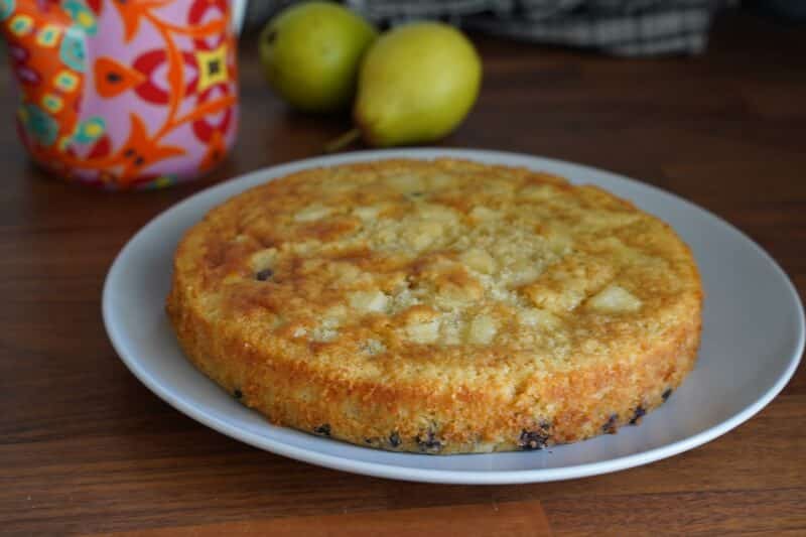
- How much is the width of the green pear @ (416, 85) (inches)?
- 2.5 in
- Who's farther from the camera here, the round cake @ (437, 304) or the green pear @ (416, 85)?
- the green pear
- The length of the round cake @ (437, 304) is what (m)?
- 0.216 m
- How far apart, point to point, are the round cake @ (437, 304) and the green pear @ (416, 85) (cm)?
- 25.6 cm
